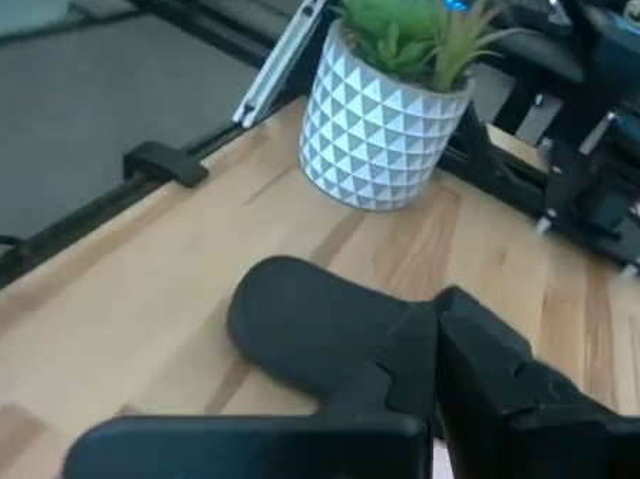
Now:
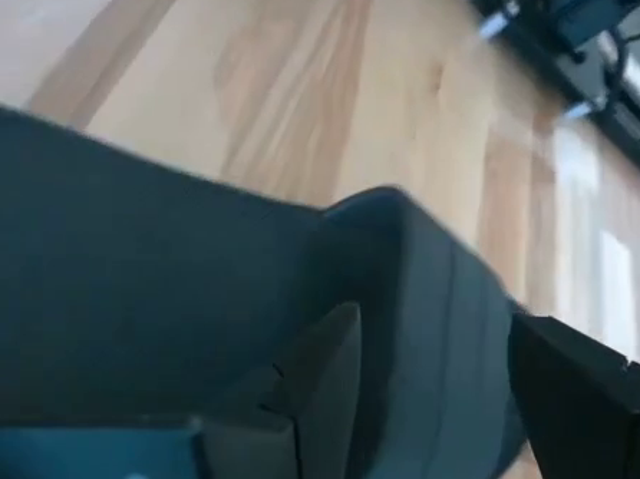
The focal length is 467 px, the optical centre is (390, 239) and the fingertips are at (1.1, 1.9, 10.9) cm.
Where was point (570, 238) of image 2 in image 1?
[630, 357]
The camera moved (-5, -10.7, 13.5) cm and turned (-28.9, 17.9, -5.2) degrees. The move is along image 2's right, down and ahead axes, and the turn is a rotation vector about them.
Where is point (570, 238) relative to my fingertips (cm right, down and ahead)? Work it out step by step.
In image 1: (630, 357)
Lens distortion: small
Corrected for the turn = (630, 357) rotated by (28.9, -17.9, 5.2) degrees = (464, 128)
Shift in y = 128 - 238 = -110 px
Pixels from centre = 128 - 239 = -111 px
Depth = (focal length · move down - pixels from centre · move ahead) / shift = (467 · (-10.7) - (-111) · 13.5) / (-110) = (-4996.9 - (-1498.5)) / (-110) = -3498.4 / (-110) = 31.8 cm
Right of the camera = (x - centre x) · depth / focal length = (570 - 390) · 31.8 / 467 = 12.3 cm
Down from the camera = (y - centre y) · depth / focal length = (238 - 239) · 31.8 / 467 = -0.1 cm
From the fingertips = (right, down, depth) - fingertips = (12.3, -0.1, 31.8) - (1.1, 1.9, 10.9) = (11.2, -2.0, 20.9) cm
Would the fingertips close on that exact spot? no
